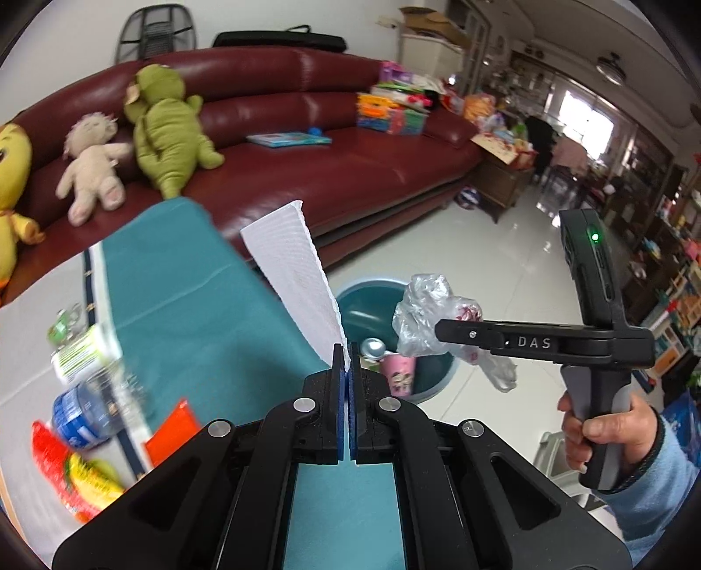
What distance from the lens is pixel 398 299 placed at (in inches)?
19.70

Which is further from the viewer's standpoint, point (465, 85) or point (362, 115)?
point (465, 85)

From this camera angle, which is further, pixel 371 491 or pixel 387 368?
pixel 387 368

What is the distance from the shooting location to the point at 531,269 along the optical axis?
1382mm

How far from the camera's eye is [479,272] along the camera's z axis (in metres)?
1.26

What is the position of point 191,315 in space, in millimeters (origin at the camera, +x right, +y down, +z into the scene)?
(-192, 37, 302)

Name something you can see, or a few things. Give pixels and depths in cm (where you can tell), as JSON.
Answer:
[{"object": "desk", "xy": [184, 302], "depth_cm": 31.2}, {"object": "paper towel", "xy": [294, 279]}, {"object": "bottle", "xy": [88, 417]}]

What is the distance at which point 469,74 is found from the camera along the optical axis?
2.46 meters

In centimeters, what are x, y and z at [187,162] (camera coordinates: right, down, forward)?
(-44.9, -35.7, 62.7)

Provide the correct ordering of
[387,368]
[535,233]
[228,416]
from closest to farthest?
[228,416] < [387,368] < [535,233]

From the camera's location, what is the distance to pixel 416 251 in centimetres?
127.8

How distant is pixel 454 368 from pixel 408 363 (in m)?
0.14

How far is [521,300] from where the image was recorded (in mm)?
1171

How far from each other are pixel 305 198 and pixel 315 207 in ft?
0.12

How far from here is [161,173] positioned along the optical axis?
1.914ft

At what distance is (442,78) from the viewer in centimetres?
146.6

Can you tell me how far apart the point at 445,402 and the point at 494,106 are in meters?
1.83

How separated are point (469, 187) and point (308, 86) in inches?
49.21
